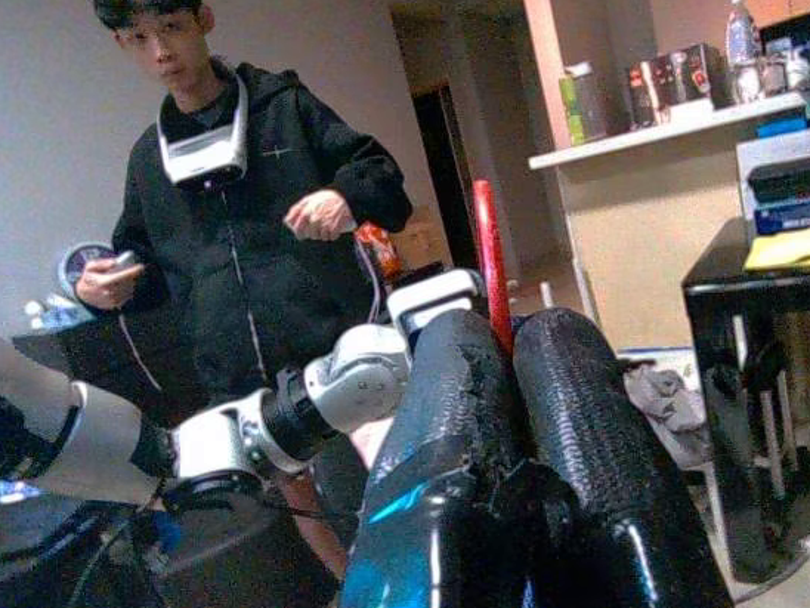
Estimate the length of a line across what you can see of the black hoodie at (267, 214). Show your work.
Physical span ≈ 49.7 cm
Endpoints: (171, 299), (359, 133)
Span in pixels = √((359 - 171)² + (299 - 133)²) = 251 px
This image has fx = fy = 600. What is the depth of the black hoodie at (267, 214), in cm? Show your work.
Distance from the camera = focal length × physical span / span in pixels = 600 × 49.7 / 251 = 118.8 cm
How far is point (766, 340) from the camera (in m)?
1.38
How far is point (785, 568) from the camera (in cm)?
121.2
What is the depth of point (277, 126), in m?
1.13
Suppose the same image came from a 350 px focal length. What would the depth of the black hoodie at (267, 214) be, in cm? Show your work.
Distance from the camera = focal length × physical span / span in pixels = 350 × 49.7 / 251 = 69.3 cm
